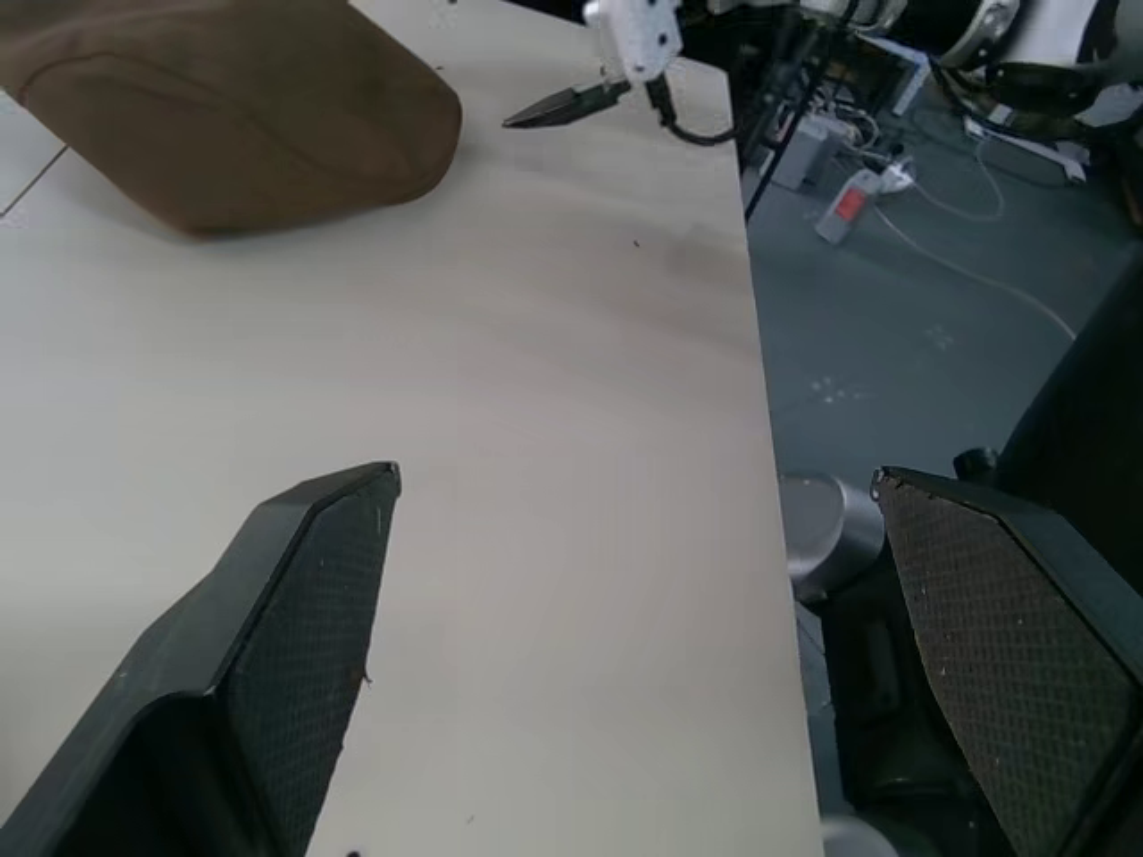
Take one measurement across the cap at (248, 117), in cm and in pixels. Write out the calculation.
True size ≈ 22.3 cm
Edges: (36, 117), (461, 117)
Apparent size = 461 - 36 = 425 px
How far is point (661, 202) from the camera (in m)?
0.480
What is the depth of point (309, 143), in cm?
35.4
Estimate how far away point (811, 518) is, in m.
0.507
